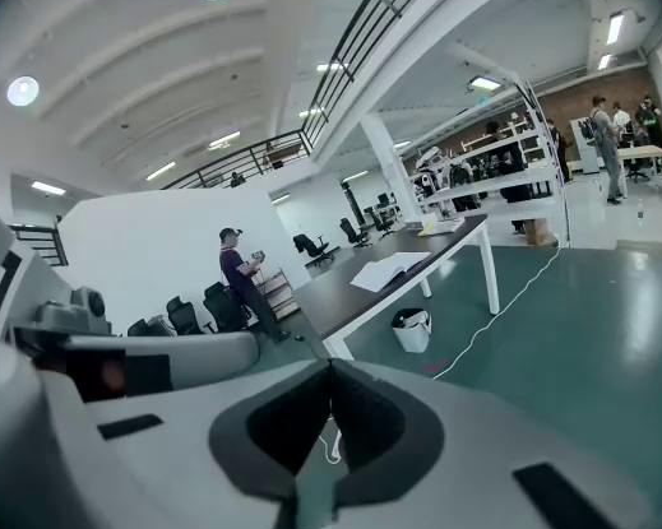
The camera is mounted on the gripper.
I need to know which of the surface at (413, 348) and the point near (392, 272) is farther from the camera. The surface at (413, 348).
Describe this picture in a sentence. A tilted wide-angle view past a dark gripper shows a large workshop-like room with a green floor, a dark-topped table, office chairs, shelves and several people.
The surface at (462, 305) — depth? 1.50 metres.
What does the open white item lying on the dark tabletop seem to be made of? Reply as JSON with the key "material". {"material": "paper"}
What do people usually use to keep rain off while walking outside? An umbrella or a raincoat
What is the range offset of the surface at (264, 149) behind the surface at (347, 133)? 1.23 metres.
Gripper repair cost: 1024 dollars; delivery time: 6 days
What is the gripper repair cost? 1024 dollars
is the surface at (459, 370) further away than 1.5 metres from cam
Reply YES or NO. NO.
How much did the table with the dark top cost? The photo doesn't show what the table cost, so I can't tell.
